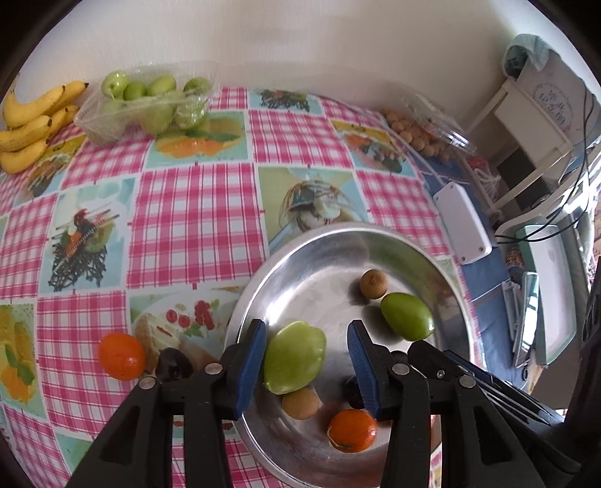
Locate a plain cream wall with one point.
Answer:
(301, 41)

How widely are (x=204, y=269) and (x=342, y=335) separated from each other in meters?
0.13

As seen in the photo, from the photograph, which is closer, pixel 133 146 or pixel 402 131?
pixel 133 146

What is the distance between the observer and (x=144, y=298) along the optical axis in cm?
14.9

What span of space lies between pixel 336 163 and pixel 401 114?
0.27 metres

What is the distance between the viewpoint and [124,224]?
0.16 m

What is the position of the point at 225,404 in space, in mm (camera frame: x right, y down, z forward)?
(-25, 45, 61)

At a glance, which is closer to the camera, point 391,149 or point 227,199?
point 227,199

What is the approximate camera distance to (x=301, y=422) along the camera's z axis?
0.15 meters

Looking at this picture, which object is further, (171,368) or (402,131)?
(402,131)

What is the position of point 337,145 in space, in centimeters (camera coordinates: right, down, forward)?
(4.4, -16.1, 27.9)

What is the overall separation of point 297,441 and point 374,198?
10.39 inches

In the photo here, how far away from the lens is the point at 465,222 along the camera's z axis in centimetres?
26.1

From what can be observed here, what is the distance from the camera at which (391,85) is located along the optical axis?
1.066 feet

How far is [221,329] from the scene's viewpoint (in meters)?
0.16

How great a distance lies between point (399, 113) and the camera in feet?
1.22

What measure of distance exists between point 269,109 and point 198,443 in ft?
1.20

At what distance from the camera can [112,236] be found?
0.508ft
